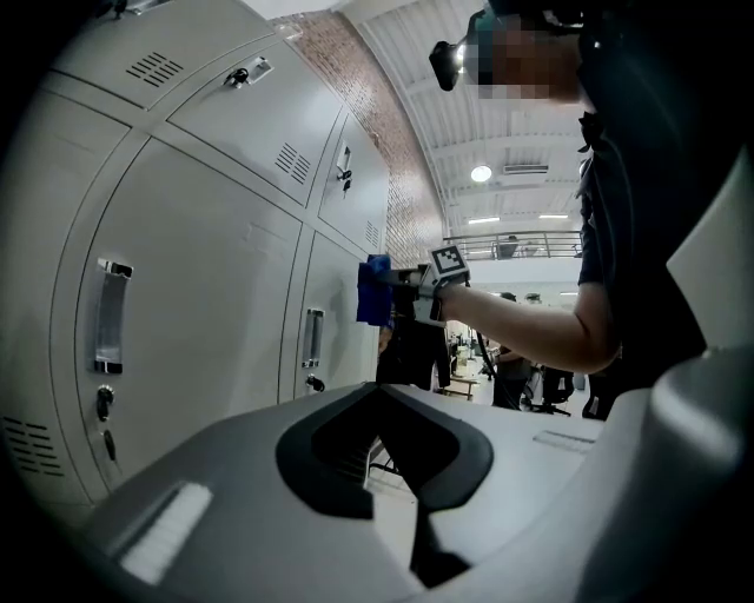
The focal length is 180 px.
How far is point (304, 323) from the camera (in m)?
0.291
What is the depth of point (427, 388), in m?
1.304
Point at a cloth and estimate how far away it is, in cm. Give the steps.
Location: (376, 290)
Opposite edges: (374, 254), (374, 325)
Apparent size = 325 - 254 = 71 px
Actual size ≈ 15.5 cm
Distance from the camera = focal length · actual size / apparent size = 180 · 15.5 / 71 = 39.3 cm
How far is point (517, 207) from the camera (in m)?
4.000
